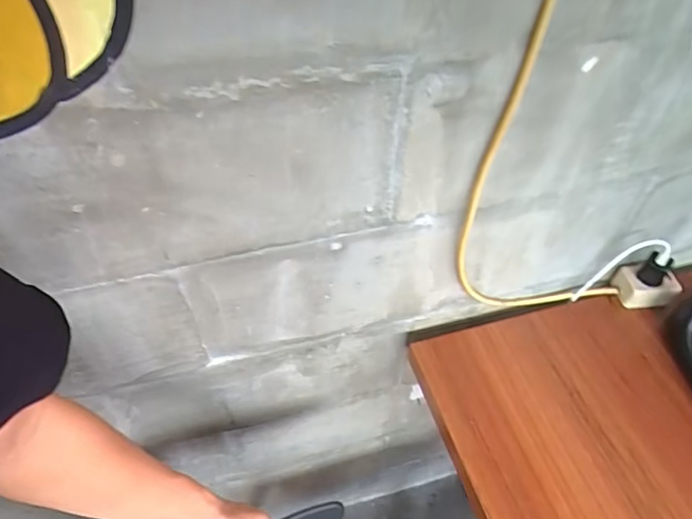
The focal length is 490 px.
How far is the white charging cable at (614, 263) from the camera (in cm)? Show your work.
Edge pixels: (571, 296), (669, 258)
True size ≈ 16.3 cm
Size in the image = √((669 − 571)² + (296 − 258)²) = 105 px
Distance from the camera = focal length × true size ÷ size in the image = 490 × 16.3 ÷ 105 = 76.1 cm
